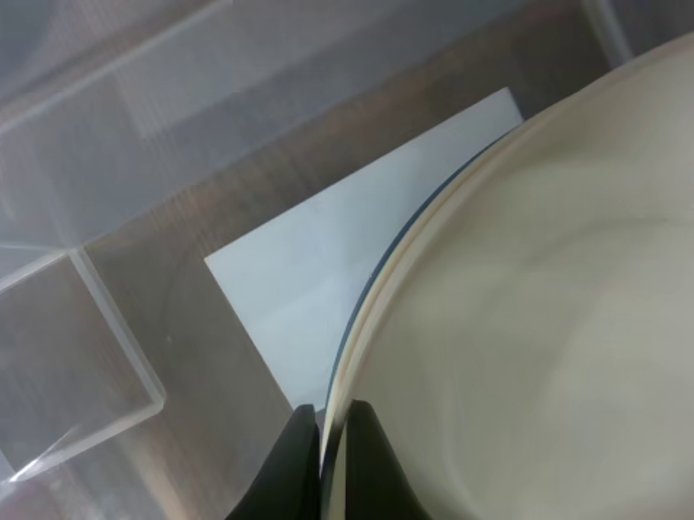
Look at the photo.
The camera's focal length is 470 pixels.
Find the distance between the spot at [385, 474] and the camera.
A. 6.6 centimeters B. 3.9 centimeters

A.

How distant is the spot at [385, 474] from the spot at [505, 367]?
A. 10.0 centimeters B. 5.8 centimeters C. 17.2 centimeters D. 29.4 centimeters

A.

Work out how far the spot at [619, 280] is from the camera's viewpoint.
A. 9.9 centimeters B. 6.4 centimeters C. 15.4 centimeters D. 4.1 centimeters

C.

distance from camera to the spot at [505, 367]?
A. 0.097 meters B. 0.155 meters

B.

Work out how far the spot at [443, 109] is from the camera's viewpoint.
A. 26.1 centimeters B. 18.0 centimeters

B.

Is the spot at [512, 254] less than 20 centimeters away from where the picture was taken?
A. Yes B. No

A.

